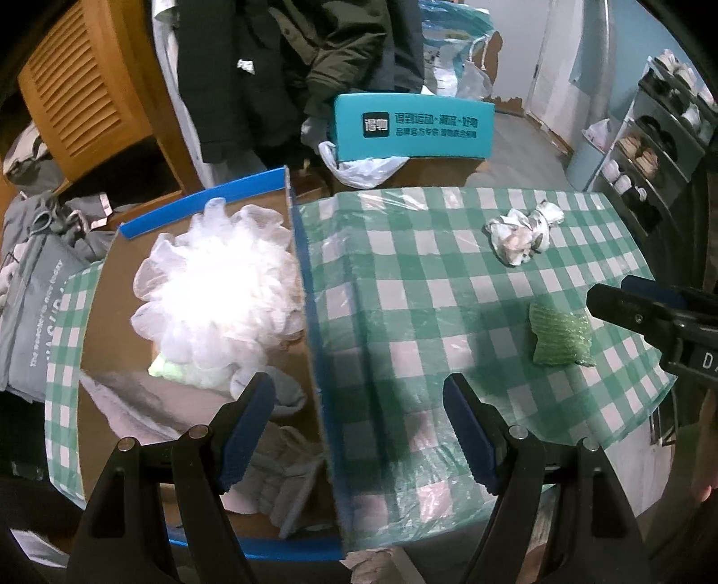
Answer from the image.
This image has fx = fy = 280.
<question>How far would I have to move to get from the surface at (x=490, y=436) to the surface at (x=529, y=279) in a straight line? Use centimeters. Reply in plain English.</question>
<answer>Looks like 31.9 cm.</answer>
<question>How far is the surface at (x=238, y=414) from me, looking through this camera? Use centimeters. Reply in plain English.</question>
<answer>Approximately 7.9 cm.</answer>
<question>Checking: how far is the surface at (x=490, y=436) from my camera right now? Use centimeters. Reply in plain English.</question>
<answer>The depth is 6.9 cm.</answer>
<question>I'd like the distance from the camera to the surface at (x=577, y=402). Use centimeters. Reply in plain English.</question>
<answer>I'd estimate 22.8 cm.</answer>
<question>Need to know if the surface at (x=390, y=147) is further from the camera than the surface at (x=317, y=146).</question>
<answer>no</answer>
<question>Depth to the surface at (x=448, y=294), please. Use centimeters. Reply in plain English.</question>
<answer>That's 29.7 cm.</answer>
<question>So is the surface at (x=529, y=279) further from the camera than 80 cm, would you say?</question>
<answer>no</answer>
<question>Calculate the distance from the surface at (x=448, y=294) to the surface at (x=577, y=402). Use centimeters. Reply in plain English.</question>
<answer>I'd say 20.9 cm.</answer>
